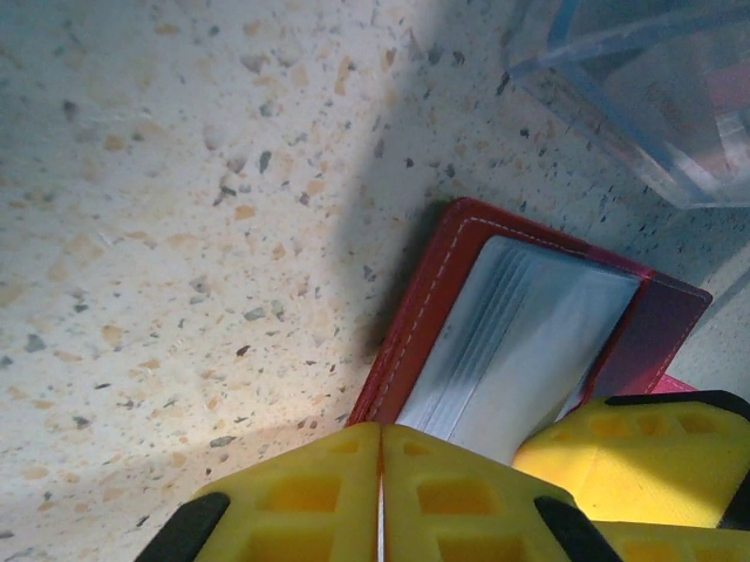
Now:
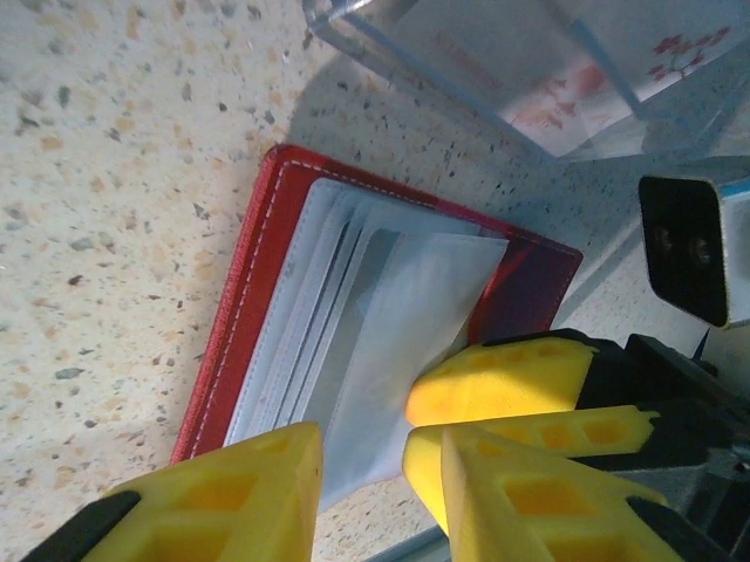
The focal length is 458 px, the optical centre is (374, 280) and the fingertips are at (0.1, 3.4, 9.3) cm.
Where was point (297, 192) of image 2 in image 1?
[470, 250]
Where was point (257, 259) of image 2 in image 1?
[420, 321]
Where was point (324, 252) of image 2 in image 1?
[482, 311]
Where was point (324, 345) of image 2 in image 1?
[456, 411]
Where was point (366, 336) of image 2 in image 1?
[490, 391]
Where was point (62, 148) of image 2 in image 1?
[253, 216]
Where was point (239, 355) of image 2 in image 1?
[385, 418]
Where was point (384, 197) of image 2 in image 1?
[545, 249]
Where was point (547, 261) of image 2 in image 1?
[676, 304]
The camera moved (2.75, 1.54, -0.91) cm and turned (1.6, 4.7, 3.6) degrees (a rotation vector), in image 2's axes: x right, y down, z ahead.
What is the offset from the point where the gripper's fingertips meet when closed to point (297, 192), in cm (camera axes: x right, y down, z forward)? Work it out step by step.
Same point in image 1: (470, 250)
Lens distortion: small
With the camera's turn undone = (470, 250) rotated by (-1.6, -4.7, -3.6) degrees = (430, 258)
Shift in x = 430 - 297 = 133 px
Pixels from centre = 430 - 374 = 56 px
Depth = (focal length * move right - pixels from centre * move ahead) / shift = (458 * 2.75 - 56 * (-0.91)) / 133 = (1259.5 - (-50.96)) / 133 = 1310.46 / 133 = 9.9 cm
Right of the camera = (x - centre x) * depth / focal length = (297 - 374) * 9.9 / 458 = -1.7 cm
Down from the camera = (y - centre y) * depth / focal length = (192 - 280) * 9.9 / 458 = -1.9 cm
Offset = (right, down, depth) - fingertips = (-1.7, -1.9, 9.9) - (0.1, 3.4, 9.3) = (-1.8, -5.3, 0.6) cm
Between the fingers? no
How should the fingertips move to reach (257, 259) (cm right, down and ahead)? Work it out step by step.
Same point in image 1: (420, 321)
Lens distortion: small
With the camera's turn undone = (420, 321) rotated by (-1.6, -4.7, -3.6) degrees = (385, 332)
Shift in x = 385 - 257 = 128 px
Pixels from centre = 385 - 374 = 11 px
Depth = (focal length * move right - pixels from centre * move ahead) / shift = (458 * 2.75 - 11 * (-0.91)) / 128 = (1259.5 - (-10.01)) / 128 = 1269.51 / 128 = 9.9 cm
Right of the camera = (x - centre x) * depth / focal length = (257 - 374) * 9.9 / 458 = -2.5 cm
Down from the camera = (y - centre y) * depth / focal length = (259 - 280) * 9.9 / 458 = -0.5 cm
Offset = (right, down, depth) - fingertips = (-2.5, -0.5, 9.9) - (0.1, 3.4, 9.3) = (-2.6, -3.9, 0.6) cm
Between the fingers? no
